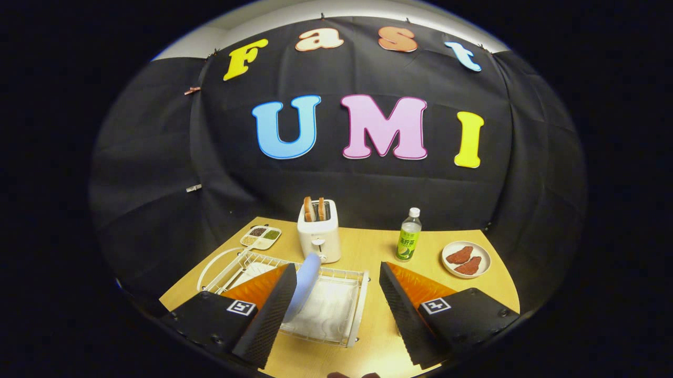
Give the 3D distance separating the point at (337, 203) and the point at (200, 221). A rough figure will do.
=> approx. 832 millimetres
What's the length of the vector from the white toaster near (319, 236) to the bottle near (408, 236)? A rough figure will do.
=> approx. 260 millimetres
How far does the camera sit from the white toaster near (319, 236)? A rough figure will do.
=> approx. 471 millimetres
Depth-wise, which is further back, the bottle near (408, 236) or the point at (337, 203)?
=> the point at (337, 203)
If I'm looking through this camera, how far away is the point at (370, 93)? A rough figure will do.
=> approx. 559 millimetres
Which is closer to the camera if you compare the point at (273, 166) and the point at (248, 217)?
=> the point at (273, 166)
